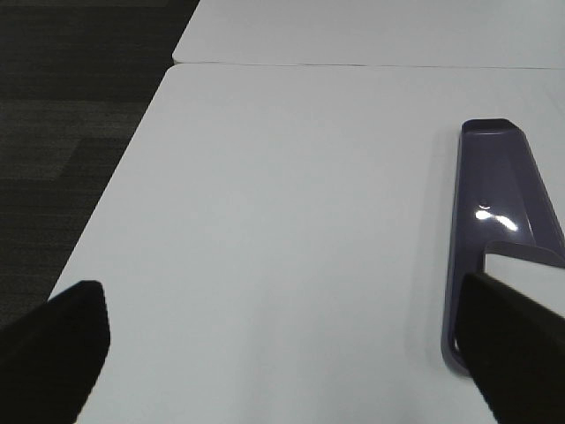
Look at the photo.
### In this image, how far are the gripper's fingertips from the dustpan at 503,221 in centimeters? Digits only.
39.2

